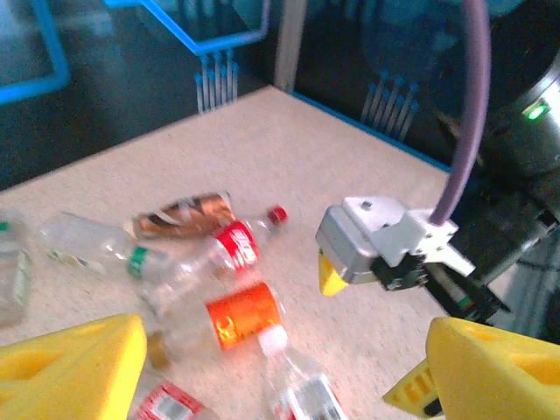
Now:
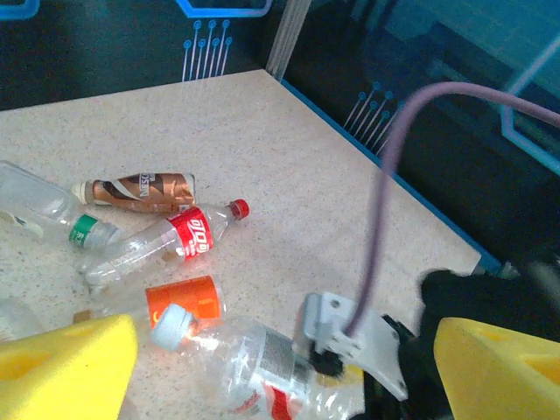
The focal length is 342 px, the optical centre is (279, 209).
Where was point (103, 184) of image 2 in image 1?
[148, 216]
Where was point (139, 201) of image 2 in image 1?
[183, 226]
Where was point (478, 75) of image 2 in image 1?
hidden
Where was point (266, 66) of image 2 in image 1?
[274, 83]
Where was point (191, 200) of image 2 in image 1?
[230, 216]
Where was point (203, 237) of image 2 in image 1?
[248, 247]
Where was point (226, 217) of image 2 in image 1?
[266, 226]
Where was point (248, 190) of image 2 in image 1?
[281, 198]
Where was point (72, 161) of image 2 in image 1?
[116, 203]
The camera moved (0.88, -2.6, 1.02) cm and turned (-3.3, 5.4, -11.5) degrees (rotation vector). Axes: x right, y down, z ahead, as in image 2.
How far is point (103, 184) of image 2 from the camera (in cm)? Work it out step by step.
Same point in image 1: (148, 216)
Lens distortion: small
With the camera's turn undone = (148, 216) rotated by (3.3, -5.4, 11.5) degrees = (113, 166)
Disparity in y = 166 - 184 = -18 px
Pixels from centre = 166 - 209 = -43 px
Depth = (focal length × move down - pixels from centre × move ahead) / disparity = (342 × (-2.6) - (-43) × 1.02) / (-18) = (-889.2 - (-43.86)) / (-18) = -845.34 / (-18) = 47.0 cm
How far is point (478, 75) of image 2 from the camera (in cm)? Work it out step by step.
Same point in image 1: hidden, so can't triangulate
Depth ≈ 62.6 cm
